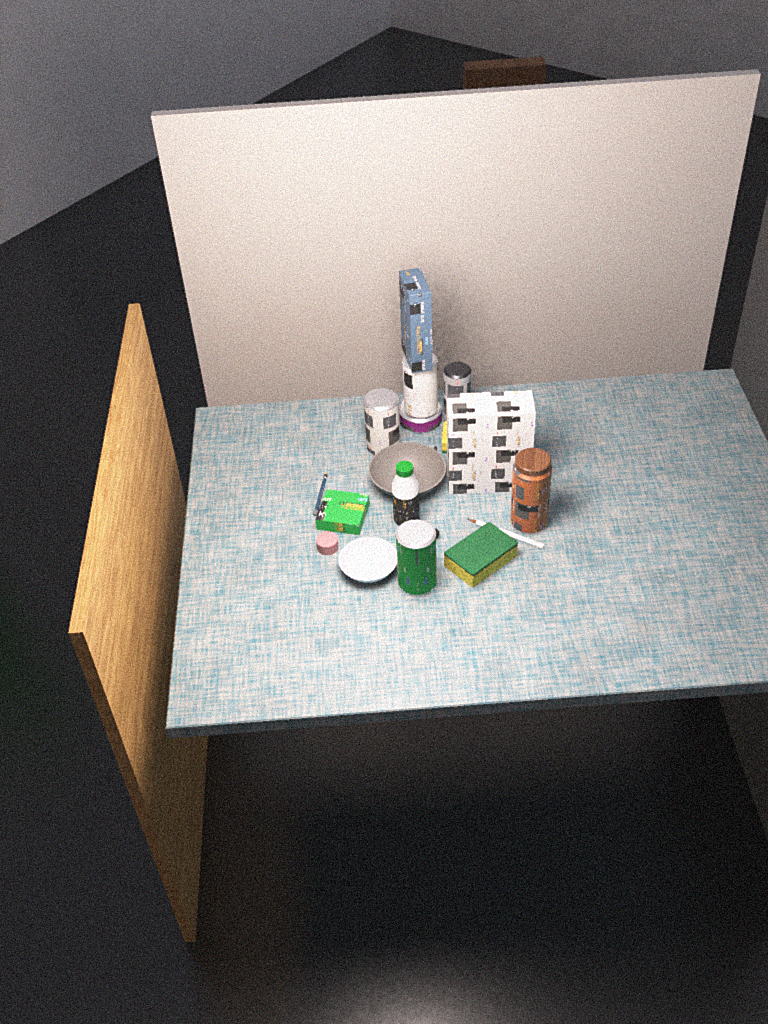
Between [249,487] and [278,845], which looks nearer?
[249,487]

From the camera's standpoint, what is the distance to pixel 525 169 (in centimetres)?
216.9

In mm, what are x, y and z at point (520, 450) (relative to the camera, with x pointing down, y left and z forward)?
(-110, -243, 1977)

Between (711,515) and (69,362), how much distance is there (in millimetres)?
2321

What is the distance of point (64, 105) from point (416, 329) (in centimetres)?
274.3

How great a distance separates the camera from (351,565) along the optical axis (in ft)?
6.310

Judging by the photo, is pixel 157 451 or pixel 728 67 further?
pixel 728 67

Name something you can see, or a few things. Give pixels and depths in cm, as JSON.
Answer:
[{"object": "sponge", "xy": [480, 554], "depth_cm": 188.9}, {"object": "cap", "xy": [327, 543], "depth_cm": 194.3}]

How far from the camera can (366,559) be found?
1.936 metres

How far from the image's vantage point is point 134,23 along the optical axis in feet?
13.905

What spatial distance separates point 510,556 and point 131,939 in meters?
1.086

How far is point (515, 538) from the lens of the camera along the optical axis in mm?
1958

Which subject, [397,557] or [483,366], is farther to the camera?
[483,366]

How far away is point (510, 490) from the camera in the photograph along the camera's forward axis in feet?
6.709

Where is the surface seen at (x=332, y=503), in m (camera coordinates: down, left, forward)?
(-0.015, 0.093, 2.008)

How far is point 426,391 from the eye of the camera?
210.8cm

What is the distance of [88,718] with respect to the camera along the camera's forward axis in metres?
2.578

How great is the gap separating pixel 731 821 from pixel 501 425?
3.365ft
